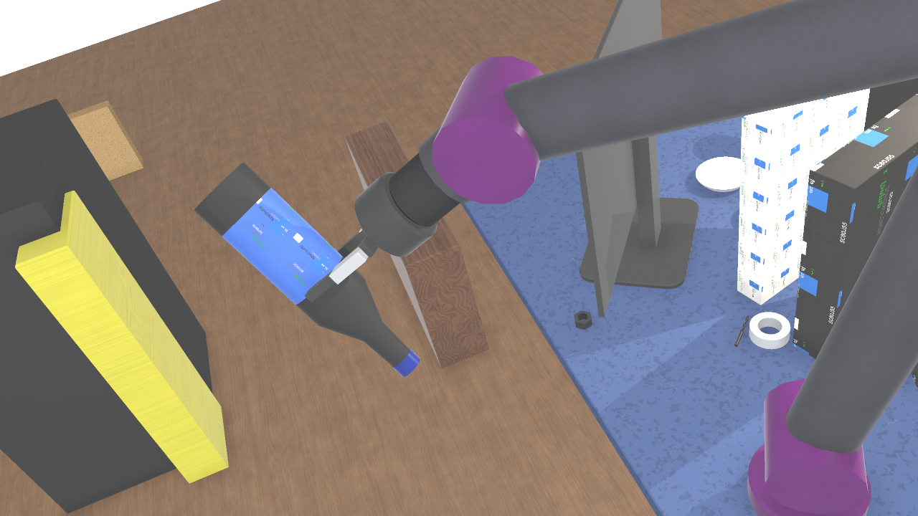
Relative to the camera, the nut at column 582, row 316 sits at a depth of 120.5 cm.
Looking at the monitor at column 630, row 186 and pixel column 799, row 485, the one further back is the monitor at column 630, row 186.
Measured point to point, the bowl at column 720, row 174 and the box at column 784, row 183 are 37.0 cm apart.
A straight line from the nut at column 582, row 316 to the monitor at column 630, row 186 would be 21.3 cm long.
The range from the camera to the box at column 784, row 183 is 102.7 cm.
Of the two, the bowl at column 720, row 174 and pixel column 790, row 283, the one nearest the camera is pixel column 790, row 283.
